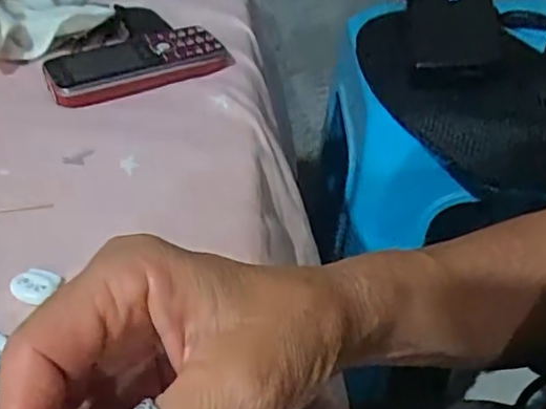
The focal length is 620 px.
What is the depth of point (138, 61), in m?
0.420
